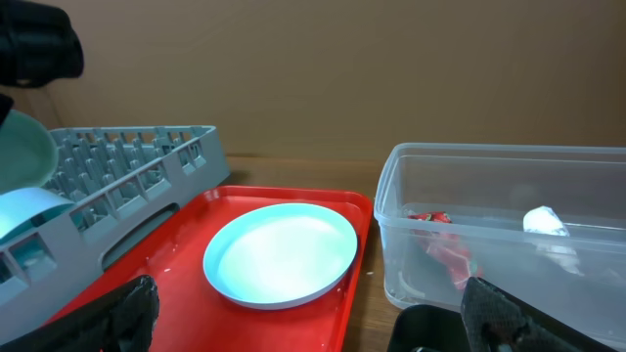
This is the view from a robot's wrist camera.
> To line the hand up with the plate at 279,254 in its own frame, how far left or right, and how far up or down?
4.0 cm to the left; 18.3 cm down.
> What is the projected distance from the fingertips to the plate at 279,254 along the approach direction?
Approximately 24.6 cm.
